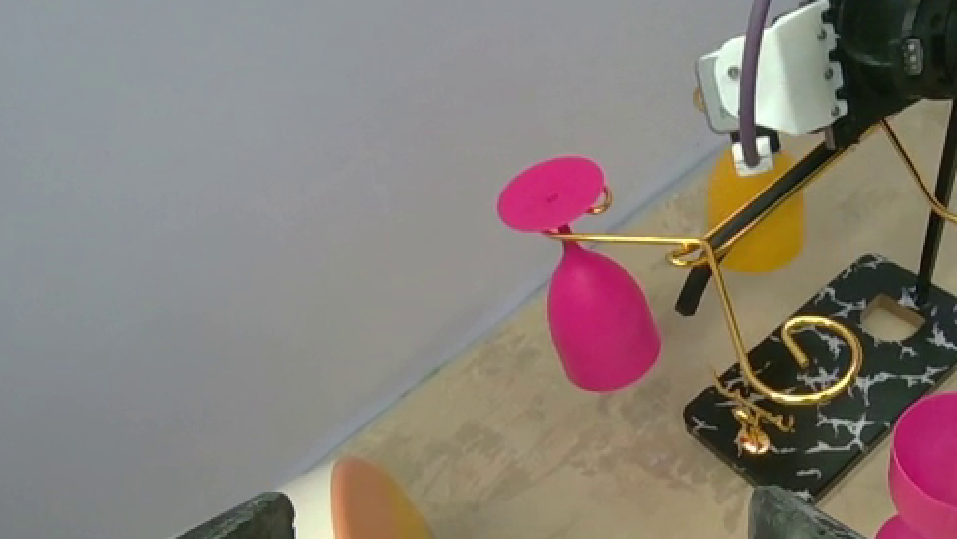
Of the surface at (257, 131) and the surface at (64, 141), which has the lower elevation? surface at (257, 131)
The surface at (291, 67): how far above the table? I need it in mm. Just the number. 335
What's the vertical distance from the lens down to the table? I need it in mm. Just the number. 608
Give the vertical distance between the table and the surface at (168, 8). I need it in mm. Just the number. 411
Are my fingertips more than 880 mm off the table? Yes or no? No
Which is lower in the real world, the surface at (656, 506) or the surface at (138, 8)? surface at (656, 506)
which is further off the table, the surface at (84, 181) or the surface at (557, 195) surface at (84, 181)
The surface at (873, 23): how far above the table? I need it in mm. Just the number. 380
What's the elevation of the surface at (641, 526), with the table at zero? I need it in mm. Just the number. 0
